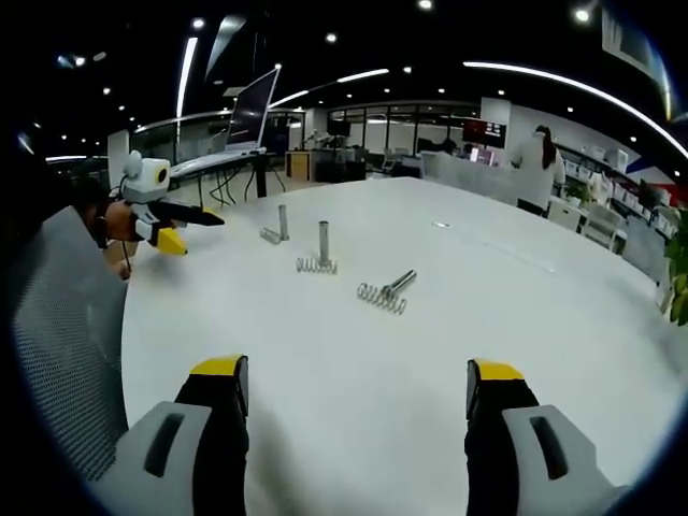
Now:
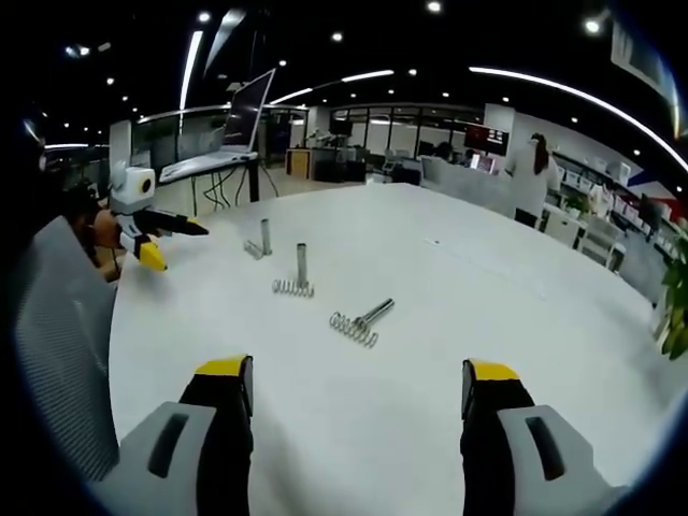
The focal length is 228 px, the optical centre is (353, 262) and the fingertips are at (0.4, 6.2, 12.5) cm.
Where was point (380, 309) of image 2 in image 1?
[405, 278]
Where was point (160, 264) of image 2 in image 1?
[180, 249]
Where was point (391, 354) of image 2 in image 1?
[415, 328]
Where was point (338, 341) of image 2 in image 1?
[364, 312]
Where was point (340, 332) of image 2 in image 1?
[368, 302]
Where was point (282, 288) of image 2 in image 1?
[305, 266]
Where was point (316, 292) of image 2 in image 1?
[339, 269]
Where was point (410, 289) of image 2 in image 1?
[426, 267]
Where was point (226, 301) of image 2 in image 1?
[247, 282]
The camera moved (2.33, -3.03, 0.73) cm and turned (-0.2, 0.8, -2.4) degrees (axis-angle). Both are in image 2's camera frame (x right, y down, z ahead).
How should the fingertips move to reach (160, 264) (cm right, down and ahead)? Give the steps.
Match in image 1: (180, 249)
Lens distortion: too large to triangulate
Depth by eye ≈ 20.4 cm
Right of the camera ≈ -23.6 cm
Down from the camera ≈ 0.3 cm
Offset = (right, down, depth) - fingertips = (-23.6, 0.3, 20.4) - (0.4, 6.2, 12.5) = (-24.0, -5.9, 7.9) cm
If I closed now, would that point be between the fingertips? no
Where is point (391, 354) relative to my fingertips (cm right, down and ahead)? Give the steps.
Match in image 1: (415, 328)
Lens distortion: too large to triangulate
Depth by eye ≈ 20.8 cm
Right of the camera ≈ 3.8 cm
Down from the camera ≈ 9.0 cm
Offset = (right, down, depth) - fingertips = (3.8, 9.0, 20.8) - (0.4, 6.2, 12.5) = (3.4, 2.8, 8.3) cm
If I closed now, would that point be between the fingertips? no
